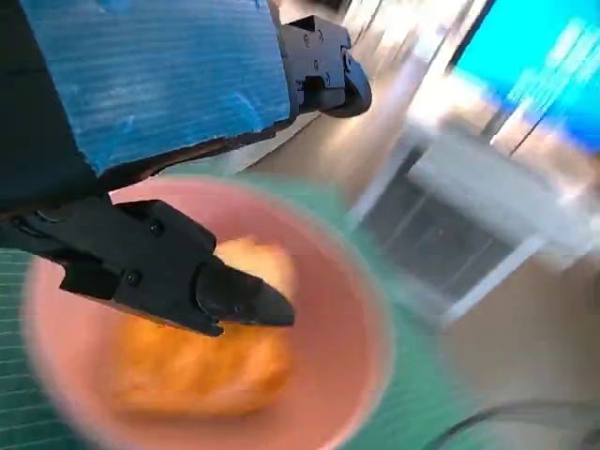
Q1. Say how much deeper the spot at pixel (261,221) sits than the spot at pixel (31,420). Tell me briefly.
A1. 8.5 cm, approximately.

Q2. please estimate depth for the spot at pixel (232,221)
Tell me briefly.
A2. Close to 28.2 cm.

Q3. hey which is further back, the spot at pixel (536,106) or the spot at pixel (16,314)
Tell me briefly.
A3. The spot at pixel (536,106), I'd say.

